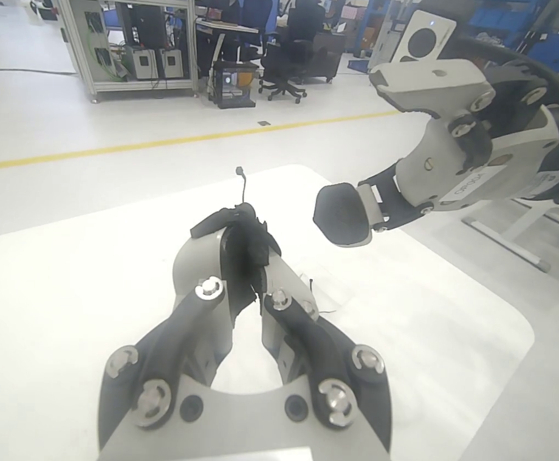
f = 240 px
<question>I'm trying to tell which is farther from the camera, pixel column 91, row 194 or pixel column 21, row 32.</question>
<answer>pixel column 21, row 32</answer>
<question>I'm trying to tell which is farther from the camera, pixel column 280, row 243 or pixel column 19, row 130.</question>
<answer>pixel column 19, row 130</answer>
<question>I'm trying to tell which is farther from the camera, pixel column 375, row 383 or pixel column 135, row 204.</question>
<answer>pixel column 135, row 204</answer>
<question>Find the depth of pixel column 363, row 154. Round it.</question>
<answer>2.5m</answer>
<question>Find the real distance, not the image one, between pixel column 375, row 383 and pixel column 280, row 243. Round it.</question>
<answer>0.4m</answer>
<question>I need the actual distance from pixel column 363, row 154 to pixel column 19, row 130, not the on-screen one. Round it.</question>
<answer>3.1m</answer>
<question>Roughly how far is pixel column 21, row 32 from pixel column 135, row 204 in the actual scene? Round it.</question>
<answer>6.3m</answer>
